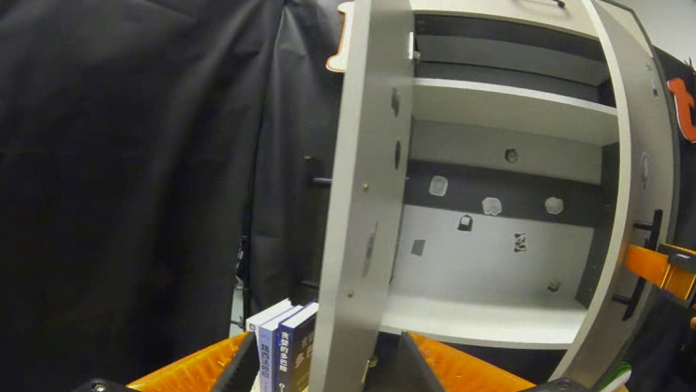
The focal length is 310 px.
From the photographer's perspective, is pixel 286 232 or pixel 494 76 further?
pixel 286 232

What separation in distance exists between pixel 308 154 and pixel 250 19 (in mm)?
483

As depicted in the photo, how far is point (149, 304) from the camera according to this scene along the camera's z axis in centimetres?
52.7

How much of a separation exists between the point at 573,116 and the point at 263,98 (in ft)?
2.42

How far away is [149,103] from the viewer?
45.2 centimetres

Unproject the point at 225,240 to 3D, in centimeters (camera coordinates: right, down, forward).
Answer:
(-31.8, 13.0, 72.3)

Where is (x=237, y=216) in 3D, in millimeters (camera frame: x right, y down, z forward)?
(-291, 59, 748)

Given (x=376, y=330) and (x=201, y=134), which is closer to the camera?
(x=376, y=330)

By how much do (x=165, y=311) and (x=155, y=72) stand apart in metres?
0.61

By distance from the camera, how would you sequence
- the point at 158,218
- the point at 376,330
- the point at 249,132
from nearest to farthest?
the point at 376,330, the point at 158,218, the point at 249,132

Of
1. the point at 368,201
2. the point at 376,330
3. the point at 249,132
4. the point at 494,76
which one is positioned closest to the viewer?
the point at 368,201

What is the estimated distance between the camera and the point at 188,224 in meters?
0.62

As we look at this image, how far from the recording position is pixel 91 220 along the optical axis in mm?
386

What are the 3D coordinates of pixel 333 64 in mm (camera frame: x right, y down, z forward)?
(-36, -414, 756)

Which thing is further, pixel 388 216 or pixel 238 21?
pixel 238 21

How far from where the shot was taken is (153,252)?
528mm

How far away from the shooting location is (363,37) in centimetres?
18.7

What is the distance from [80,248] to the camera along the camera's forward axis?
366mm

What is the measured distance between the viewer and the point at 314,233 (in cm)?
78.7

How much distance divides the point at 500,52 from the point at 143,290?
96.6 cm

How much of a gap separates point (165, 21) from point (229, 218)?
22.08 inches

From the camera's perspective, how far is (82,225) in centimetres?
37.0

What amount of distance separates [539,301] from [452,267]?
0.24 meters
